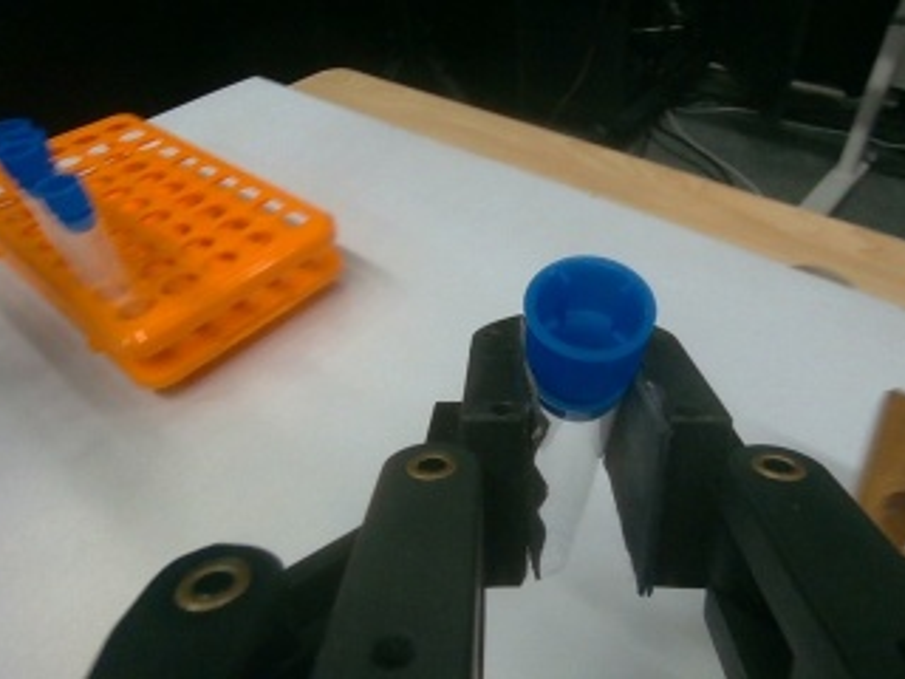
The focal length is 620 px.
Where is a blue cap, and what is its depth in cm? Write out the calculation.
Pixel: (589, 301)
Edges: (589, 258), (589, 417)
Apparent size = 417 − 258 = 159 px
Actual size ≈ 2.2 cm
Depth = focal length × actual size ÷ apparent size = 620 × 2.2 ÷ 159 = 8.6 cm
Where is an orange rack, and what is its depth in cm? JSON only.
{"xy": [224, 244], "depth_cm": 31.8}
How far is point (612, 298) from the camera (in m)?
0.082
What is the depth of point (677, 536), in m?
0.080
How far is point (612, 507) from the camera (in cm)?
25.2
